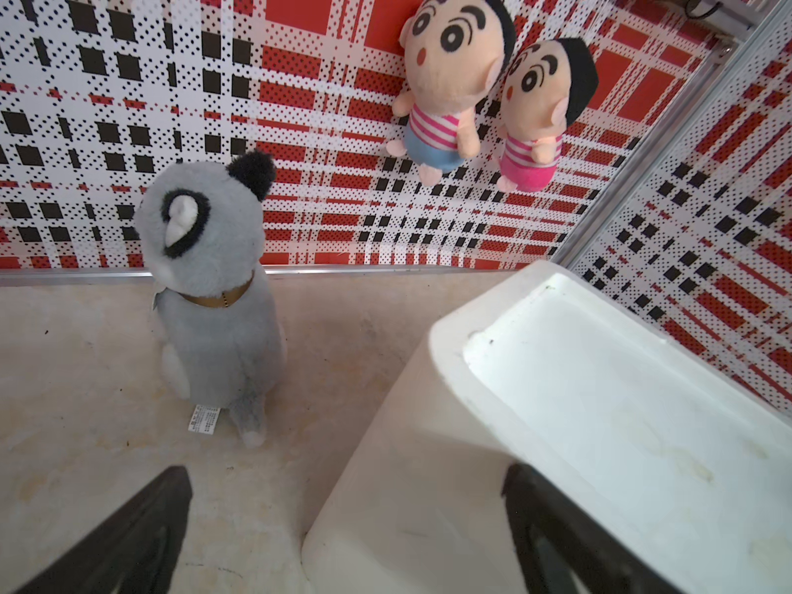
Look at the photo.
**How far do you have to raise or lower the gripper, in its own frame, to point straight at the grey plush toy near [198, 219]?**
23 mm up

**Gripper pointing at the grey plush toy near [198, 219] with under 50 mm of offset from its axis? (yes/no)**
No

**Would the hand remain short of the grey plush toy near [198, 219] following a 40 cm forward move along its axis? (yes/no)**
No

